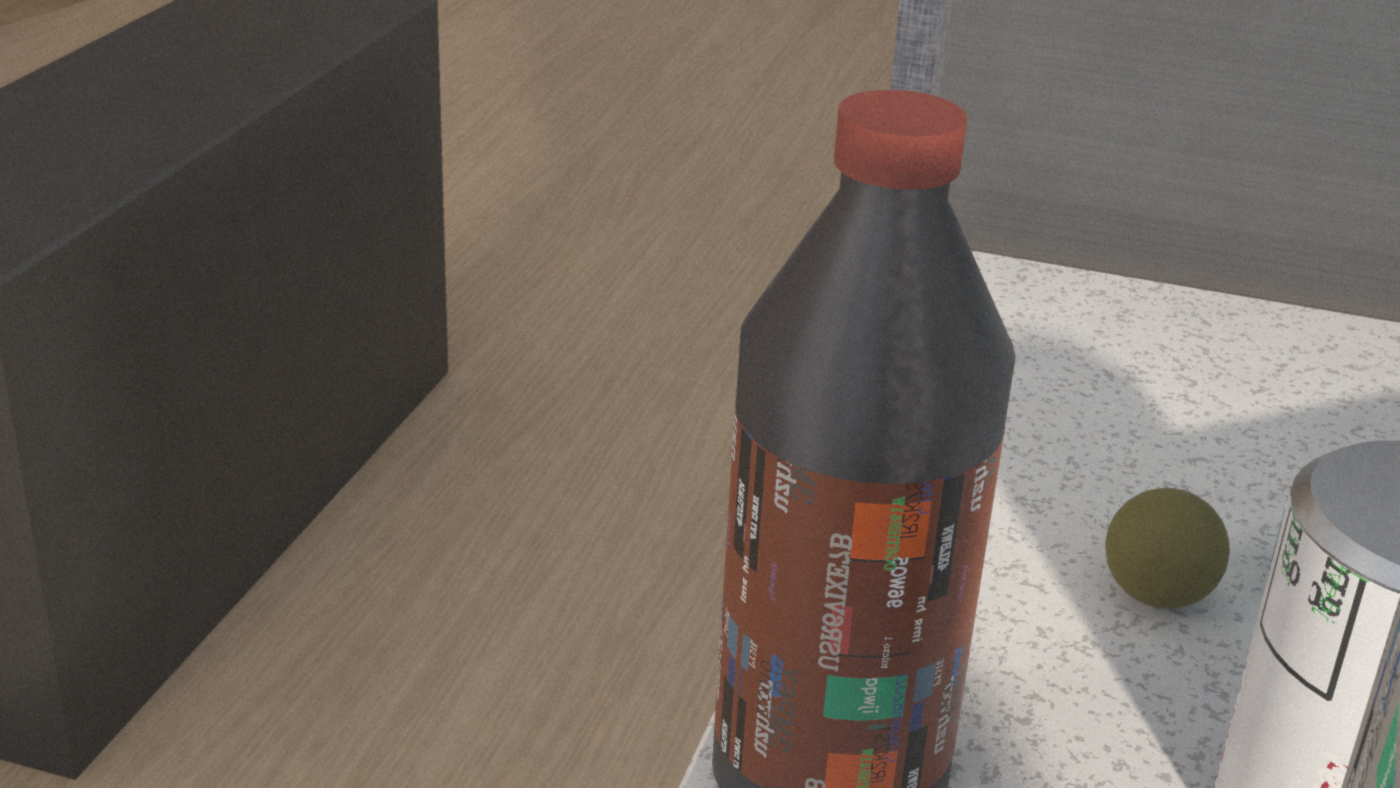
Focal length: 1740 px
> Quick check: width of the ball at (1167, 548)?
0.039 meters
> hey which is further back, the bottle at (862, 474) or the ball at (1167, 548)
the ball
